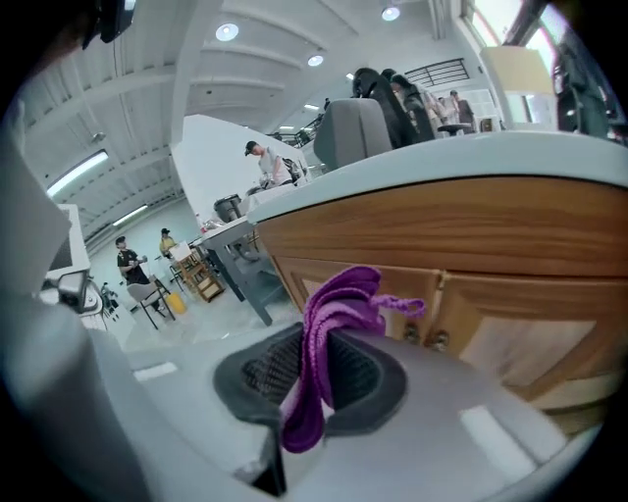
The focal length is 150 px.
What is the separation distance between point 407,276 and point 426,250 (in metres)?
0.036

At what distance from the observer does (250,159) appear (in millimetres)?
3296

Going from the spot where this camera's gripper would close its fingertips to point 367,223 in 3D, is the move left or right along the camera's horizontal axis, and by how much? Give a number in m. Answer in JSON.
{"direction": "right", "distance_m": 0.059}

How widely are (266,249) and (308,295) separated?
0.138 metres

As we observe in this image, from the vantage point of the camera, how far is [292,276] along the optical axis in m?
0.310

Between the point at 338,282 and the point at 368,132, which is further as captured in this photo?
the point at 368,132

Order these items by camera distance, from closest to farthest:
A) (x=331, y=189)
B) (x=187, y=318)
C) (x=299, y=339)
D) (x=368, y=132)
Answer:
(x=299, y=339)
(x=331, y=189)
(x=368, y=132)
(x=187, y=318)

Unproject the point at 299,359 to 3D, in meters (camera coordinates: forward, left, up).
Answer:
(0.093, 0.011, -0.082)

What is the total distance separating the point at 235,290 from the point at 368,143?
68.24 inches

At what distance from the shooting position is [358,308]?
10.2cm

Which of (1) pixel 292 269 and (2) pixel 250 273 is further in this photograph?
(2) pixel 250 273

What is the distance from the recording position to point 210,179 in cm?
251.4

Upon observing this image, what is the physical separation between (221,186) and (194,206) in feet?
2.413

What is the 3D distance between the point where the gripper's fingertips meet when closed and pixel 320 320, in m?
0.015

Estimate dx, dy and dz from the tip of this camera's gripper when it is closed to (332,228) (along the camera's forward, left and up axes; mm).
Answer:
(70, -27, 76)

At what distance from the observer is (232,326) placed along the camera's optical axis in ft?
3.919

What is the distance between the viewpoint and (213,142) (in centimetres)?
247.5

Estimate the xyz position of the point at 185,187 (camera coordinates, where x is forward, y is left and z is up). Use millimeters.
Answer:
(2106, 2380, 1110)

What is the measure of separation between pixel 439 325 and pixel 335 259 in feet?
0.523

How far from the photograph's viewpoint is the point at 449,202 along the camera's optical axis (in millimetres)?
87

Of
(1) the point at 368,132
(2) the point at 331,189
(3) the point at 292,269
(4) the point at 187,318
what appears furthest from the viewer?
(4) the point at 187,318

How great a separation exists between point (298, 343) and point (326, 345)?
19 mm

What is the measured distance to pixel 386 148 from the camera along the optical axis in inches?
27.41

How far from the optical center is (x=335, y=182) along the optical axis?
0.142 metres

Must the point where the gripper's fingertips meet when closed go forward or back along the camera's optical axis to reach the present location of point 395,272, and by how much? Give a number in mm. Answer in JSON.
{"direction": "forward", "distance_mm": 41}

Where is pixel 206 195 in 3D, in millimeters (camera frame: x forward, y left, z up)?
(2470, 2157, 1040)

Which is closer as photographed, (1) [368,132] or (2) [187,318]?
(1) [368,132]
